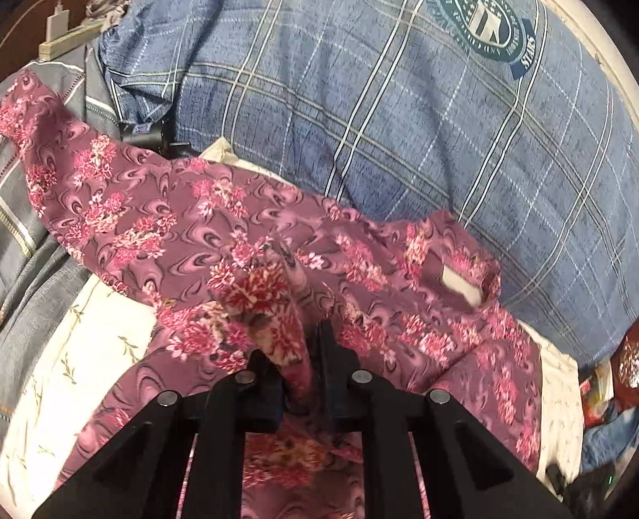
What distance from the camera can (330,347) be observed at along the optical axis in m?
0.095

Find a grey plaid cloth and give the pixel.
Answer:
(13, 240)

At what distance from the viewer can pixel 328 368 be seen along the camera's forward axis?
0.271 feet

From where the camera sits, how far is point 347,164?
0.286m

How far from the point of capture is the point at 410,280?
9.29 inches

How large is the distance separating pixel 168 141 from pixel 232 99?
99mm

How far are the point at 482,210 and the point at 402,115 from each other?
0.151 meters

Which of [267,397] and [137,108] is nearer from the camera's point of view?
[267,397]

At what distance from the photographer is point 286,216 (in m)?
0.227

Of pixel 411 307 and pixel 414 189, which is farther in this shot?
pixel 414 189

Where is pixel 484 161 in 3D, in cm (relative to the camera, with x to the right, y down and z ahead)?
(20.0, -11.8, 24.5)

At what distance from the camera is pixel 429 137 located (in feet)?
0.819

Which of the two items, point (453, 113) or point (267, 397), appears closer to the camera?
point (267, 397)

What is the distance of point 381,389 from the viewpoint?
7.0 cm

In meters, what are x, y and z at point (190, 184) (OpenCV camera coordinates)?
(-0.119, -0.070, 0.208)

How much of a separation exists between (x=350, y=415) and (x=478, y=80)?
1.135 feet

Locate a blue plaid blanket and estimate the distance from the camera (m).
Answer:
[398, 95], 0.236 m

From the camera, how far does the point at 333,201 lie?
266mm

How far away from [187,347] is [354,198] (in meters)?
0.251
